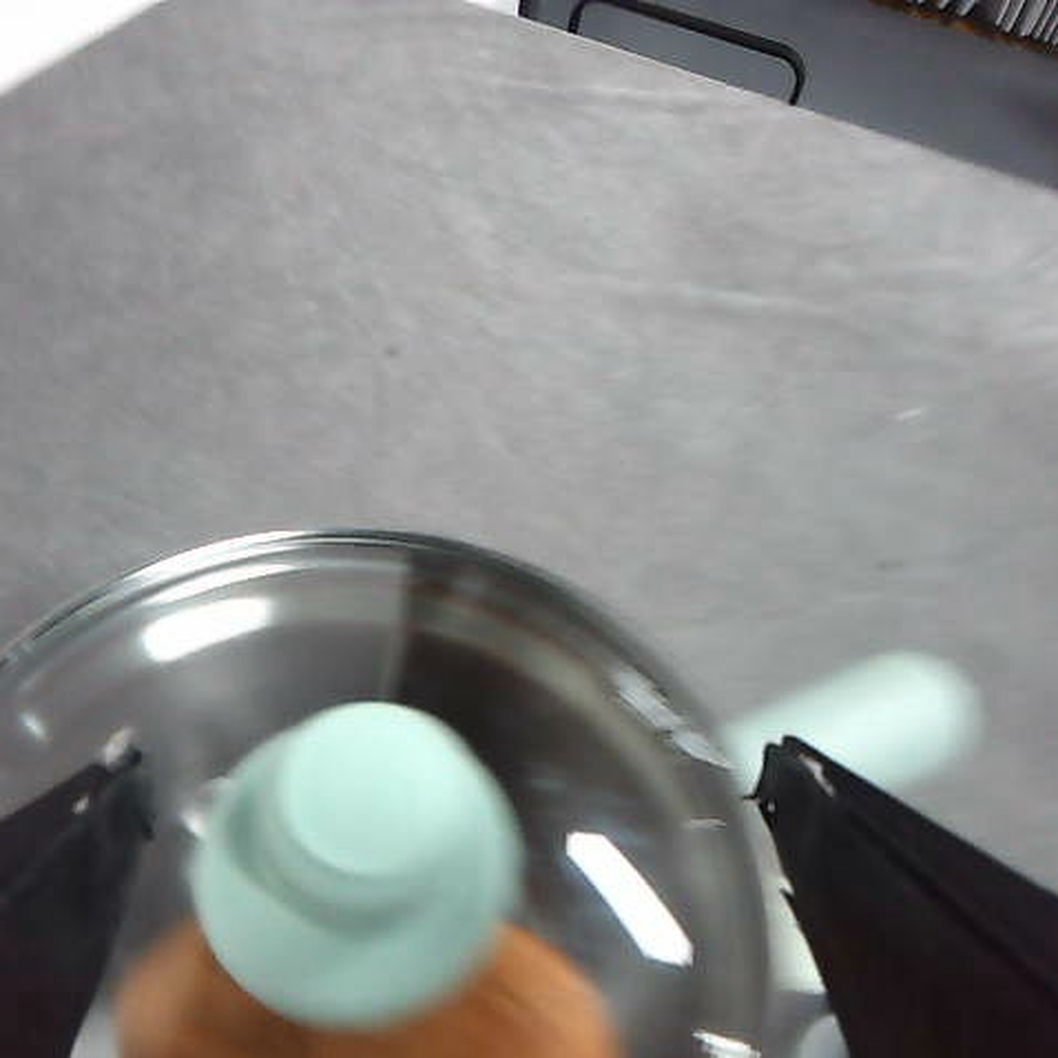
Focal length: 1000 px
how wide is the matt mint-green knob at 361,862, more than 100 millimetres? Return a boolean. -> false
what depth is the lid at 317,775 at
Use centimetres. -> 13.9
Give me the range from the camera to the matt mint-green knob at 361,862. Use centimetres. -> 13.6
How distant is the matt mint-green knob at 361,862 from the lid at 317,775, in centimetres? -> 1.3
